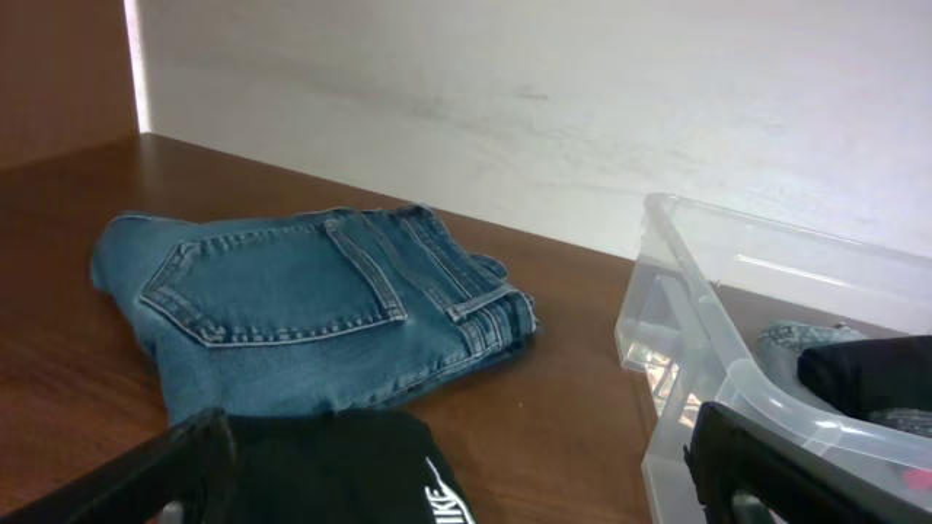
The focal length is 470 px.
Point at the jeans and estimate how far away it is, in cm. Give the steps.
Pixel: (309, 313)
Opposite edges: (127, 318), (531, 308)
Span in the image = sqrt((531 - 127)^2 + (318 - 308)^2) = 404 px
Physical span: about 26.5 cm
Depth = focal length * physical span / span in the image = 470 * 26.5 / 404 = 30.8 cm
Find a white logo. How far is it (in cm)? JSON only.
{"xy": [444, 494], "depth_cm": 23.3}
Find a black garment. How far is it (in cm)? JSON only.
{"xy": [351, 466], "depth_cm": 22.7}
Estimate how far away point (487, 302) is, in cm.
36.6
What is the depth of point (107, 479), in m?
0.07
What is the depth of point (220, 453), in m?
0.09
